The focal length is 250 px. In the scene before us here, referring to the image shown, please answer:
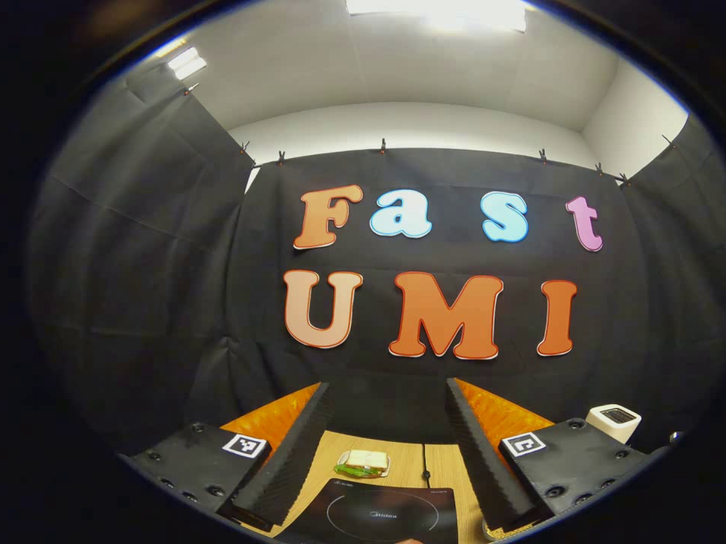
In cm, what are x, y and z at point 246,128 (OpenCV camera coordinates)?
(-180.7, -242.8, 268.9)

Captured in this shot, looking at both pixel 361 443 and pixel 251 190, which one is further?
pixel 251 190

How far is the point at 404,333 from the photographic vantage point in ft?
2.454

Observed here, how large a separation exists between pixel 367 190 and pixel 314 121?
7.574ft

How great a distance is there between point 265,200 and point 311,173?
26.7 centimetres

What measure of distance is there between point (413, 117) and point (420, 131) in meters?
0.264

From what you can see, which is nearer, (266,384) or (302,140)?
(266,384)

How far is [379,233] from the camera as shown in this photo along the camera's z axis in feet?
2.814

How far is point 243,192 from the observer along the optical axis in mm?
1113

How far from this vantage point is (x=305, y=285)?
0.886m

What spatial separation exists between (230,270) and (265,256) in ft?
0.580

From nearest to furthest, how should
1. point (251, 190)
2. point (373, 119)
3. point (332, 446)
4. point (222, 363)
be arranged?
point (332, 446) → point (222, 363) → point (251, 190) → point (373, 119)

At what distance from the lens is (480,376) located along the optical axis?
66.2cm

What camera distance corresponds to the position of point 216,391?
700 millimetres

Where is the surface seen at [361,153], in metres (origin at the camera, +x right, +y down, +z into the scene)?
(-0.020, -0.653, 1.050)

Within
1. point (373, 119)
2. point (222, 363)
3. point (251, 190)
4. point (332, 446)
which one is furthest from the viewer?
point (373, 119)

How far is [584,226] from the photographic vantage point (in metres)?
0.612

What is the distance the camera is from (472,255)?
741 millimetres

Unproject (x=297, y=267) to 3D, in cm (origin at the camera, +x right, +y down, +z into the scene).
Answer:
(-25.6, -1.8, 92.0)

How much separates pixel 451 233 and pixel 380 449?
2.851ft

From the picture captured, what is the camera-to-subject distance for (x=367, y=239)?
868 millimetres

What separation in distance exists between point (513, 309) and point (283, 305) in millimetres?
829
